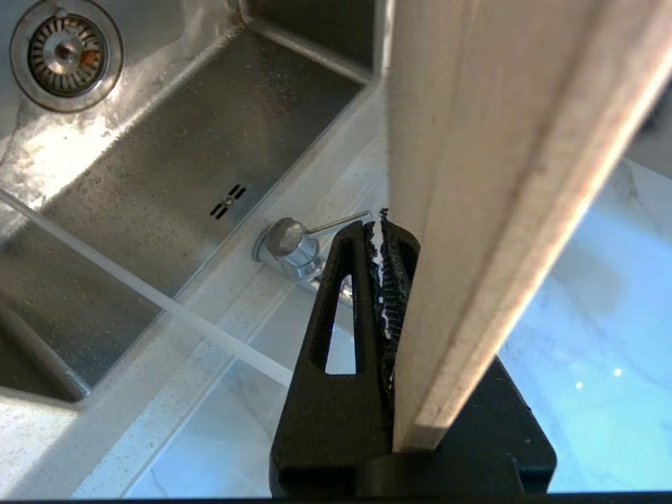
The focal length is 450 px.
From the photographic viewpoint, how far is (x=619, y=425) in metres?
0.498

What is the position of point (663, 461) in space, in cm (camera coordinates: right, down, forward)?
(35.0, 22.4, 47.8)

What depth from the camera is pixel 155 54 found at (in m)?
0.537

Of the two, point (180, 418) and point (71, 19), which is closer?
point (71, 19)

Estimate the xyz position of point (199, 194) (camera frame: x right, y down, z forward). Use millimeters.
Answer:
(-159, -67, 522)

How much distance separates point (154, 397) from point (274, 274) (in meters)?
0.193

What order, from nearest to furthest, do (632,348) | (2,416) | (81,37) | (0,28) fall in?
(2,416)
(0,28)
(81,37)
(632,348)

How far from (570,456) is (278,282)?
384 millimetres

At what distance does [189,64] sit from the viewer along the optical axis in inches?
22.93

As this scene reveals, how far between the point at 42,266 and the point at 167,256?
13.3 cm

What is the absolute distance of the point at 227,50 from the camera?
60.7cm

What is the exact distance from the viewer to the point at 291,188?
0.532m

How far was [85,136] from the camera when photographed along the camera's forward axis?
0.511 metres

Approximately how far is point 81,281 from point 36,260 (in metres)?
0.059

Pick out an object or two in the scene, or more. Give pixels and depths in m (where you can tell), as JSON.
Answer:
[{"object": "stream", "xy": [98, 266]}, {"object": "drain strainer", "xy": [66, 52], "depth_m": 0.454}]

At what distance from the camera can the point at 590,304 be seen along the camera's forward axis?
565 millimetres

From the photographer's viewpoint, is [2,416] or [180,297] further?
[180,297]

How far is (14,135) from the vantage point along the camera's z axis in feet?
1.480
